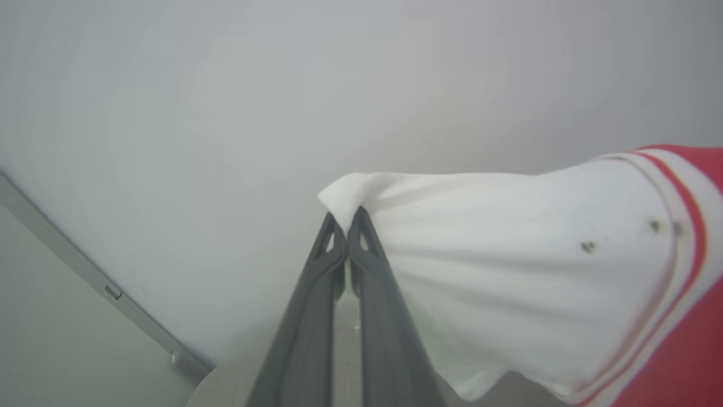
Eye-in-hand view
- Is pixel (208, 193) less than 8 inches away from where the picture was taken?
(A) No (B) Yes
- (A)
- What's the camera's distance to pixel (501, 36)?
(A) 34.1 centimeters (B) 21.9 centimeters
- (A)
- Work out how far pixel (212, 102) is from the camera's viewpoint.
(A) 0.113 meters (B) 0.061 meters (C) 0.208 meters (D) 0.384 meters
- (D)
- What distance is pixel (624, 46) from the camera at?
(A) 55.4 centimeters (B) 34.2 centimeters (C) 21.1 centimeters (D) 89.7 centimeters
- (B)
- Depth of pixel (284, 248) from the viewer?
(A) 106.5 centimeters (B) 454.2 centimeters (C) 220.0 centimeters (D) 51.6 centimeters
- (D)
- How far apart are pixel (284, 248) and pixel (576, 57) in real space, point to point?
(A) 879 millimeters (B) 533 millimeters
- (B)
